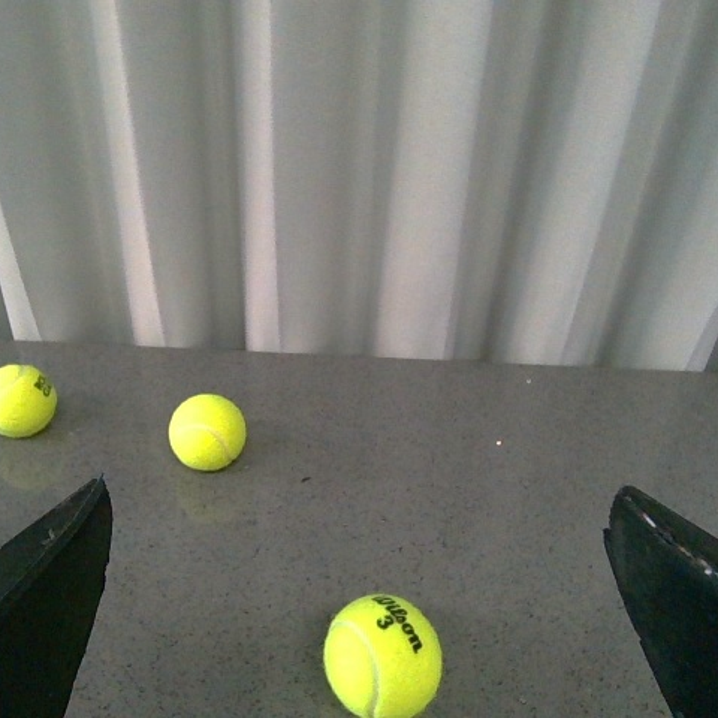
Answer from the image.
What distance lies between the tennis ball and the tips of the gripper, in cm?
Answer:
25.7
